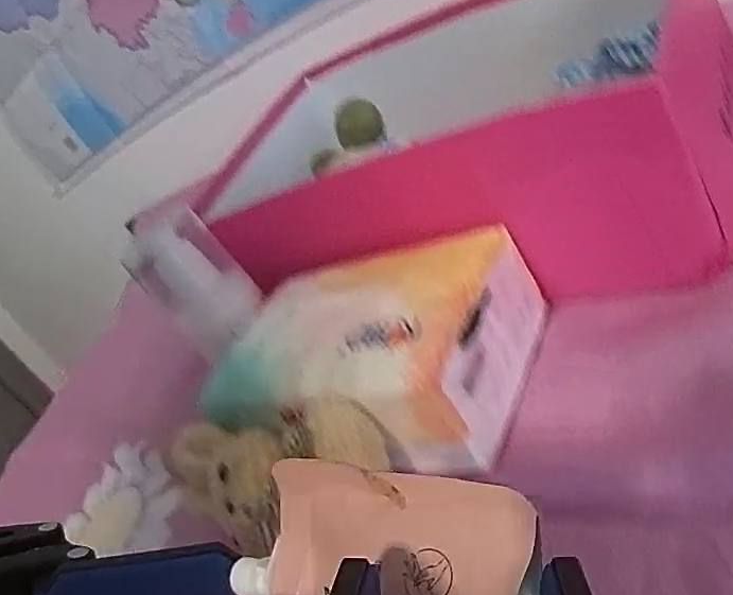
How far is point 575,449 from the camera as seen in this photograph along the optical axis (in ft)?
0.676

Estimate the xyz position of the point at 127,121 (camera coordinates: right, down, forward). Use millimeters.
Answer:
(-267, -201, 678)

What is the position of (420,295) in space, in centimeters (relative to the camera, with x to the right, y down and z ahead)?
(1.9, -0.1, 23.2)

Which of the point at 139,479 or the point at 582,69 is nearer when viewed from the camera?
the point at 582,69

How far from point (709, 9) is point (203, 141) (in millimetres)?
500

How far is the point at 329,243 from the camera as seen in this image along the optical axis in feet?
1.000

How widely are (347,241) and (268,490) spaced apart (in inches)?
4.73

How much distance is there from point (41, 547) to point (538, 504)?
15.5cm

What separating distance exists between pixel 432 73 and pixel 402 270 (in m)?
0.210

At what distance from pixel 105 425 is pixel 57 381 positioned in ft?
3.900

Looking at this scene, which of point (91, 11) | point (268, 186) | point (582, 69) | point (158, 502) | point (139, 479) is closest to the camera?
point (582, 69)

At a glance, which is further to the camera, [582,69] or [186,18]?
[186,18]

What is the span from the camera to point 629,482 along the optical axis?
181 mm

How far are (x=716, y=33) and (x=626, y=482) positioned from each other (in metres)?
0.220

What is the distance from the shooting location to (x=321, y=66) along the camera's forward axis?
1.452ft

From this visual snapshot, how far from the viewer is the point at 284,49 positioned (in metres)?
0.509

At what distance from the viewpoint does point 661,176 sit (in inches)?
8.03

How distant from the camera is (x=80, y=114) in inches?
28.02

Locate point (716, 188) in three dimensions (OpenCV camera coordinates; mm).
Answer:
(123, -44, 210)

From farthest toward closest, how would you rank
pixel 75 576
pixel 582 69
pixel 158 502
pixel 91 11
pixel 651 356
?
pixel 91 11 → pixel 158 502 → pixel 582 69 → pixel 651 356 → pixel 75 576

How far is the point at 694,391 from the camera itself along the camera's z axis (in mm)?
195

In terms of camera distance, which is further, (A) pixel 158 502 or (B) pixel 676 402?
(A) pixel 158 502

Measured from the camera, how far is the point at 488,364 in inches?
8.96
